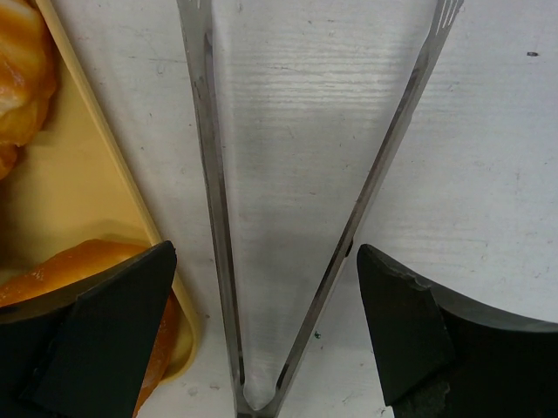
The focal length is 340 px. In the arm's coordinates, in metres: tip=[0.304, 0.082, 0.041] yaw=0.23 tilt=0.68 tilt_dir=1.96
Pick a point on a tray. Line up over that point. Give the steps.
Tray: pixel (71, 193)
Going straight down, the gripper lands at: (274, 234)
Offset right in the image ≈ -0.110 m
Offset up in the image ≈ 0.018 m
Image right, in the arm's axes = (cos(yaw), sin(yaw)) = (cos(0.23), sin(0.23)) = (0.974, 0.228)
Image up, in the arm's axes = (-sin(yaw), cos(yaw)) = (-0.228, 0.974)
Move = offset right · image right + offset up · image up = -0.110 · (0.974, 0.228) + 0.018 · (-0.228, 0.974) = (-0.111, -0.008) m
New position = tip + move = (0.304, 0.082) + (-0.111, -0.008) = (0.193, 0.074) m
Distance to move = √((-0.111)² + (-0.008)²) = 0.111 m
Already lined up (within 0.02 m)? 0.111 ≥ 0.02, so no
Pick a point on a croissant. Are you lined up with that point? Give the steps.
Croissant: pixel (28, 82)
Going straight down, the gripper lands at: (274, 234)
Offset right in the image ≈ -0.102 m
Offset up in the image ≈ 0.071 m
Image right, in the arm's axes = (cos(yaw), sin(yaw)) = (cos(0.23), sin(0.23)) = (0.974, 0.228)
Image up, in the arm's axes = (-sin(yaw), cos(yaw)) = (-0.228, 0.974)
Move = offset right · image right + offset up · image up = -0.102 · (0.974, 0.228) + 0.071 · (-0.228, 0.974) = (-0.116, 0.046) m
New position = tip + move = (0.304, 0.082) + (-0.116, 0.046) = (0.188, 0.128) m
Distance to move = √((-0.116)² + 0.046²) = 0.125 m
Lined up (within 0.02 m)? 0.125 ≥ 0.02, so no
